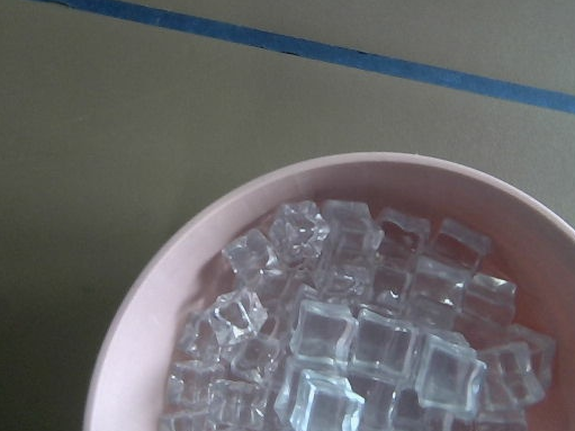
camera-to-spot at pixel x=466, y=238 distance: 22.9 cm
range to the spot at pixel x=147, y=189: 28.3 cm
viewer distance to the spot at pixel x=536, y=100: 27.8 cm
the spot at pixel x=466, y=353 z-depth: 21.8 cm
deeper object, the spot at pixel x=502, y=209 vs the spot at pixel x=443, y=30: the spot at pixel x=443, y=30
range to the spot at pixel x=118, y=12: 28.8 cm
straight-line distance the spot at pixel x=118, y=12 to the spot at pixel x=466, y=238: 22.0 cm
